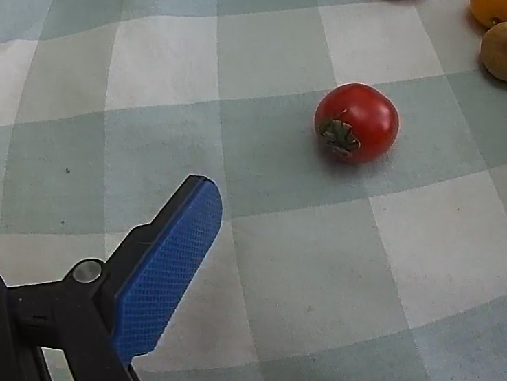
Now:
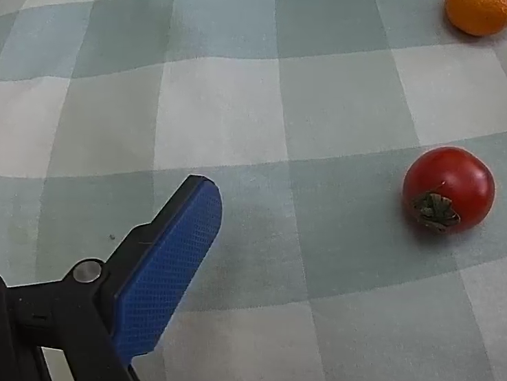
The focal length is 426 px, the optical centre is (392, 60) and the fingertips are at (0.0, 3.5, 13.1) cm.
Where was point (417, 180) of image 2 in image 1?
[324, 111]
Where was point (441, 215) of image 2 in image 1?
[343, 140]
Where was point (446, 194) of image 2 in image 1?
[347, 121]
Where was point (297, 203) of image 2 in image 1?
[224, 134]
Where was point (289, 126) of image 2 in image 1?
[222, 71]
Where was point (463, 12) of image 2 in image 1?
out of view
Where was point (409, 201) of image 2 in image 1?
[318, 130]
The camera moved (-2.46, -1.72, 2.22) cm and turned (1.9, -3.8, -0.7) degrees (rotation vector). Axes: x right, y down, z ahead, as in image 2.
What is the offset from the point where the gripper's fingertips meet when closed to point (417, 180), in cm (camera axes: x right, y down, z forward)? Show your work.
In image 1: (324, 111)
Lens distortion: small
Corrected for the turn = (324, 111) rotated by (-1.9, 3.8, 0.7) degrees = (352, 124)
Parallax in x = 352 - 417 = -65 px
Pixels from centre = 352 - 392 = -40 px
Depth = (focal length * move right - pixels from centre * move ahead) / parallax = (426 * (-2.46) - (-40) * 2.22) / (-65) = (-1047.96 - (-88.8)) / (-65) = -959.16 / (-65) = 14.8 cm
Right of the camera = (x - centre x) * depth / focal length = (417 - 392) * 14.8 / 426 = 0.9 cm
Down from the camera = (y - centre y) * depth / focal length = (180 - 60) * 14.8 / 426 = 4.2 cm
From the fingertips = (right, down, depth) - fingertips = (0.9, 4.2, 14.8) - (0.0, 3.5, 13.1) = (0.9, 0.7, 1.7) cm
Is that point where the fingertips would close? maybe
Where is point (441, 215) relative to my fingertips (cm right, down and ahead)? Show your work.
In image 1: (343, 140)
Lens distortion: small
Corrected for the turn = (343, 140) rotated by (-1.9, 3.8, 0.7) degrees = (370, 154)
Parallax in x = 370 - 441 = -71 px
Pixels from centre = 370 - 392 = -22 px
Depth = (focal length * move right - pixels from centre * move ahead) / parallax = (426 * (-2.46) - (-22) * 2.22) / (-71) = (-1047.96 - (-48.84)) / (-71) = -999.12 / (-71) = 14.1 cm
Right of the camera ≈ 1.7 cm
Down from the camera ≈ 5.4 cm
From the fingertips = (right, down, depth) - fingertips = (1.7, 5.4, 14.1) - (0.0, 3.5, 13.1) = (1.7, 1.9, 1.0) cm
Is that point where the fingertips would close? no
